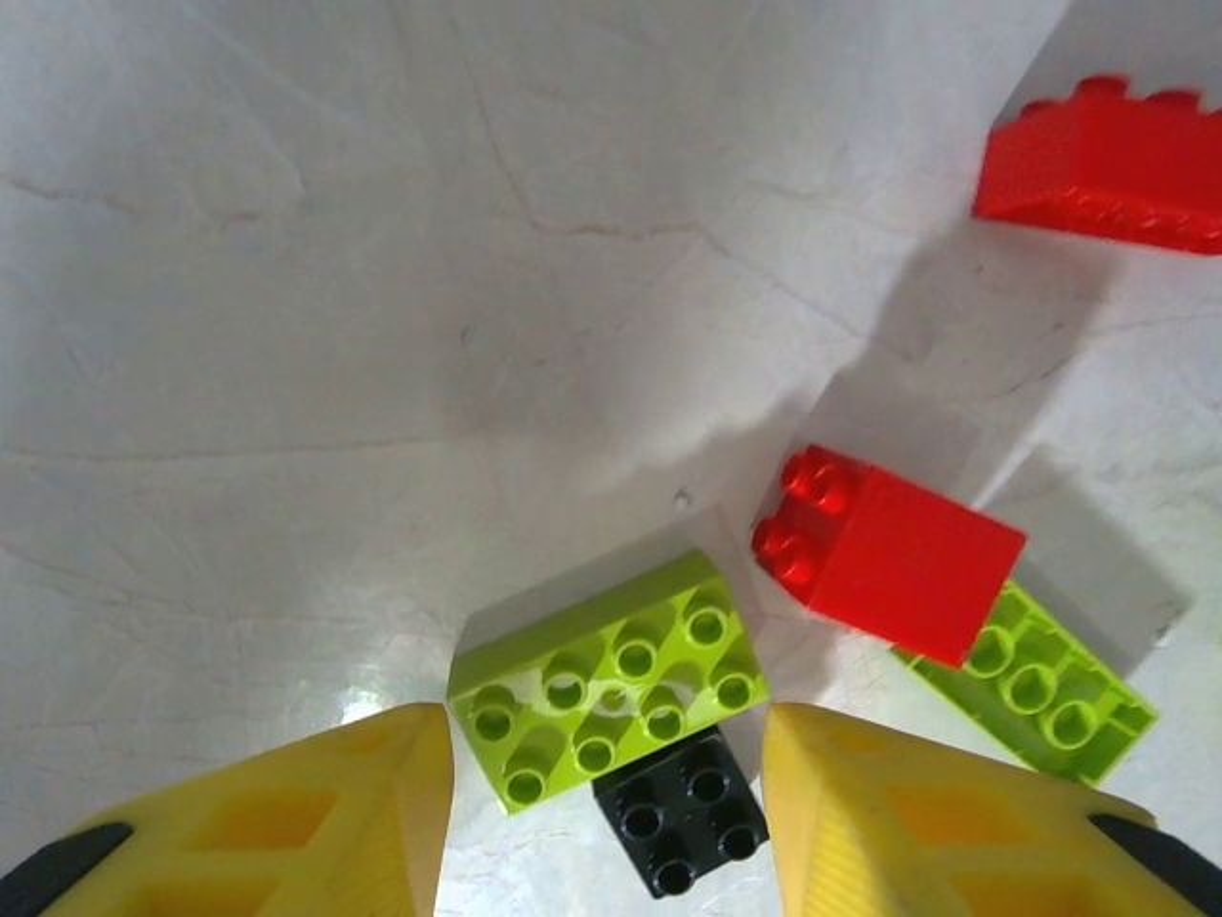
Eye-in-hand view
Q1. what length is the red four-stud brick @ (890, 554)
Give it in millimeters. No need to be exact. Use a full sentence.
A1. The actual length of the red four-stud brick @ (890, 554) is close to 49 mm.

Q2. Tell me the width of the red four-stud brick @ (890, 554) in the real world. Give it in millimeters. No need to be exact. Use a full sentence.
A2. The physical width of the red four-stud brick @ (890, 554) comes out to 31 mm.

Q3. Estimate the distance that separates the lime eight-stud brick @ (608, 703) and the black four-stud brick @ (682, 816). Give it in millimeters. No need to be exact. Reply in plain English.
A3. Straight-line distance, the lime eight-stud brick @ (608, 703) to the black four-stud brick @ (682, 816): 33 mm.

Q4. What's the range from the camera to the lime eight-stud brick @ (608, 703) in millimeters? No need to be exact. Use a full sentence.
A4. The distance from the camera to the lime eight-stud brick @ (608, 703) is 158 mm.

